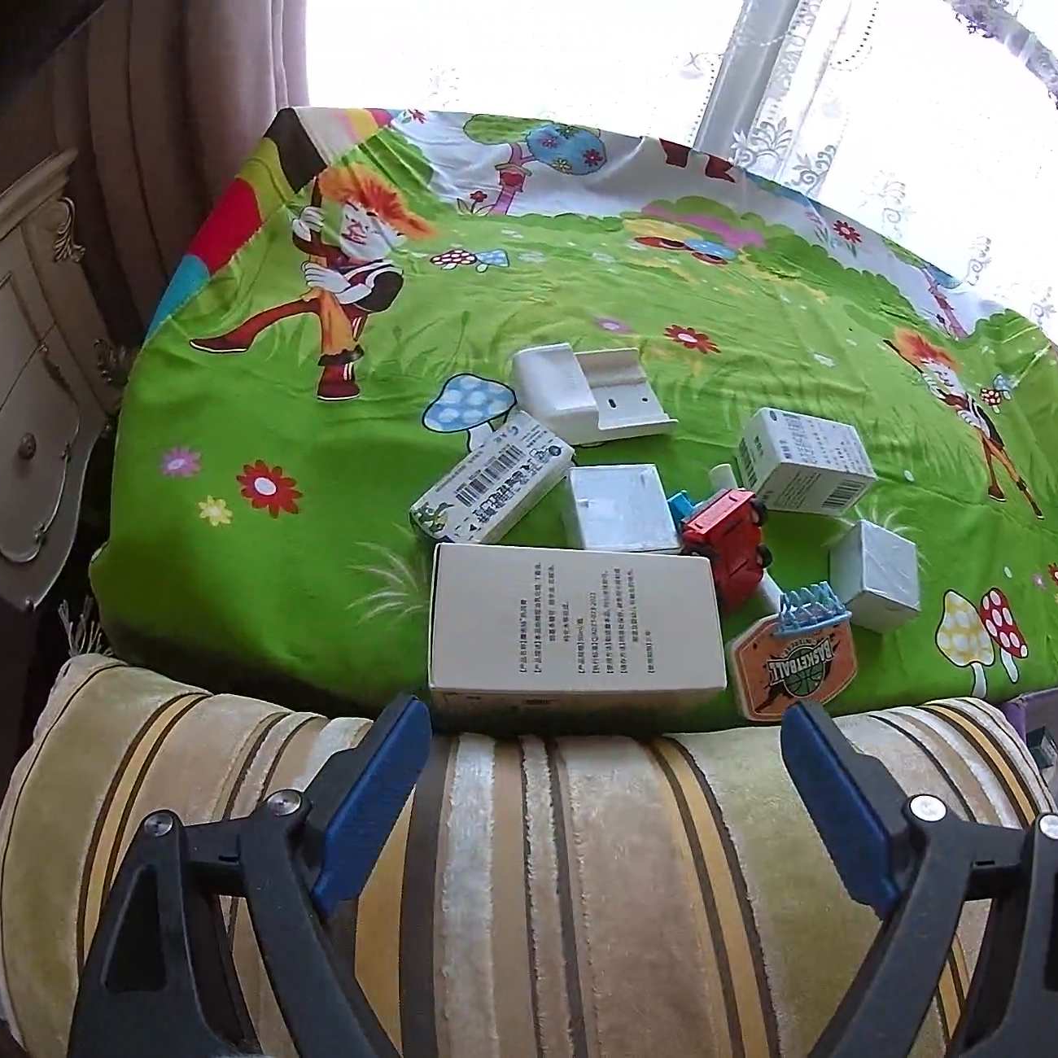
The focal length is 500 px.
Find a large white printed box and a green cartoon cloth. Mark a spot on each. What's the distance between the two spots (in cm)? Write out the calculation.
Large white printed box: at (576, 627), depth ≈ 15.8 cm
Green cartoon cloth: at (531, 284), depth ≈ 33.6 cm
Gap in the image plane ≈ 23.5 cm
Depth gap = 33.6 - 15.8 = 17.8 cm
Distance = √(gap in the image plane² + depth gap²) = √(23.5² + 17.8²) = 29.5 cm
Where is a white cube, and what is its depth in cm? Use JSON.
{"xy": [876, 585], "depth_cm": 21.8}
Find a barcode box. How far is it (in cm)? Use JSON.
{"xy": [490, 488], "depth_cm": 20.7}
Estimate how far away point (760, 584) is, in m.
0.230
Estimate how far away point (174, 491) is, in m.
0.166
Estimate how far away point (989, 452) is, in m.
0.385
